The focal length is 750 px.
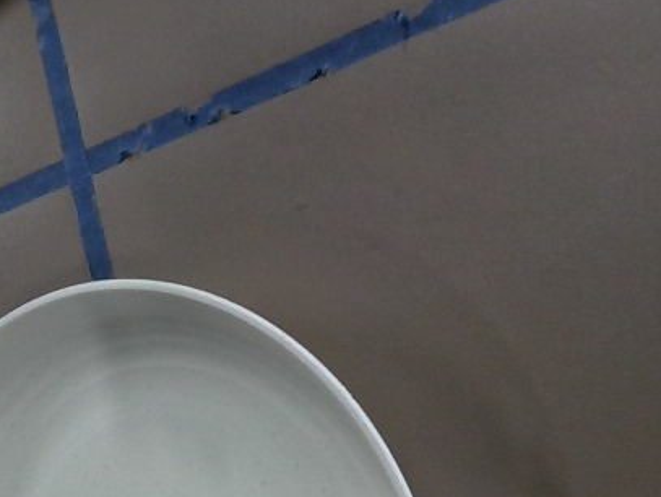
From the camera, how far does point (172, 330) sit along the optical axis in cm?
24.0

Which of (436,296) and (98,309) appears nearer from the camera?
(436,296)

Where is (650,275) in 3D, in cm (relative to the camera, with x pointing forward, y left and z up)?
(19.9, -8.6, -0.7)

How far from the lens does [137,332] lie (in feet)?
0.80

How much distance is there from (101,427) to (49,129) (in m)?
0.11

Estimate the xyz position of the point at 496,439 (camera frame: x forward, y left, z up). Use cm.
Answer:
(21.2, -4.7, -5.4)

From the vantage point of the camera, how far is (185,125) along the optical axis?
10.07 inches

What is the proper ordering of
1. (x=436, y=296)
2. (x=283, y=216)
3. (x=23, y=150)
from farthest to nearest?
1. (x=23, y=150)
2. (x=283, y=216)
3. (x=436, y=296)

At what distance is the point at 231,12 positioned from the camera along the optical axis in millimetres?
251

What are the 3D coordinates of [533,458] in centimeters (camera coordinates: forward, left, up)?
(20.7, -5.6, -5.9)

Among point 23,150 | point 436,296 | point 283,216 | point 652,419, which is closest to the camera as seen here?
point 652,419

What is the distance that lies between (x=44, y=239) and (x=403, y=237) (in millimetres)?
136

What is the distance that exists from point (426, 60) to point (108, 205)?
0.12m

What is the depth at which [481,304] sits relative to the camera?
0.706ft

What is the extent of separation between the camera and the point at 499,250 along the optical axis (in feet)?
0.70

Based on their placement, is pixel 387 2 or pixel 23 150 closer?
pixel 387 2

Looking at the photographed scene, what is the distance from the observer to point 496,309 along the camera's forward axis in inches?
8.41

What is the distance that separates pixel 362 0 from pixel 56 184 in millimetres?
129

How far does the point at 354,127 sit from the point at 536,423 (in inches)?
4.04

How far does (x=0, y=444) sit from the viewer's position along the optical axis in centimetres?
26.6

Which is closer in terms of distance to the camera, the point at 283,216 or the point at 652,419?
the point at 652,419

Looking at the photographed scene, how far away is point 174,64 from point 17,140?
0.235ft

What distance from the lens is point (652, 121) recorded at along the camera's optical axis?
0.657 ft
